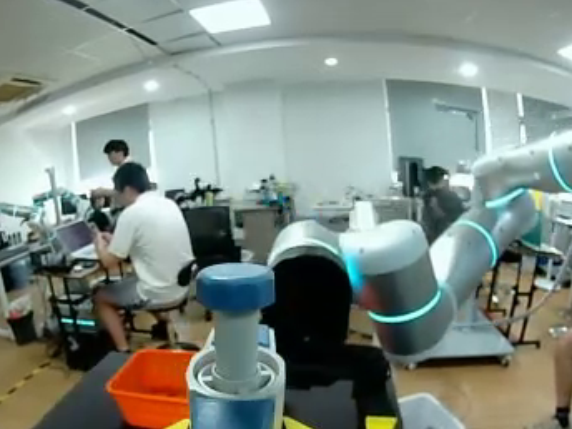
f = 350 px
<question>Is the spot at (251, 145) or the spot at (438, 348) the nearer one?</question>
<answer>Looks like the spot at (438, 348).</answer>
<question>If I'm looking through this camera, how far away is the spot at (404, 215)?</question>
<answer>Close to 4.65 meters.</answer>
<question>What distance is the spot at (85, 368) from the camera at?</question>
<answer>It's 1.93 meters away.</answer>
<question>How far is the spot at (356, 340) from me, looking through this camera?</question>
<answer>It's roughly 2.37 meters from the lens.</answer>
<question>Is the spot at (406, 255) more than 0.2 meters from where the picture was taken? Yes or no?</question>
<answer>yes</answer>
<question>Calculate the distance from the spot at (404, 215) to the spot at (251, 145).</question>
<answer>2.38 meters</answer>
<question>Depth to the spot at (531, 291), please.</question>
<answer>That's 2.00 meters.</answer>
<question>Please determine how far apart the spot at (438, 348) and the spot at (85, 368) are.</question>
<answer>2.34 meters or so.</answer>
